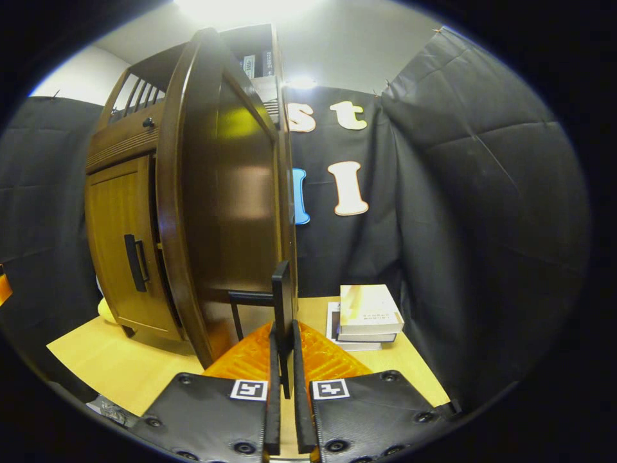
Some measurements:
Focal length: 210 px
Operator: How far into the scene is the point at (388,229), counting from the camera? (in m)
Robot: 1.063 m
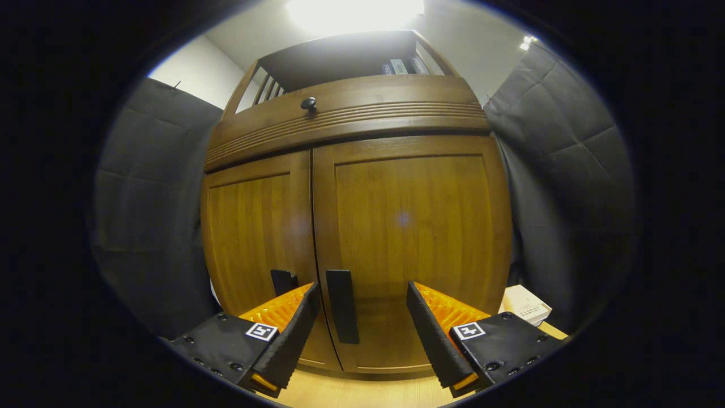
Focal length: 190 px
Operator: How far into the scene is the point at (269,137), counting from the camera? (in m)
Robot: 0.253 m
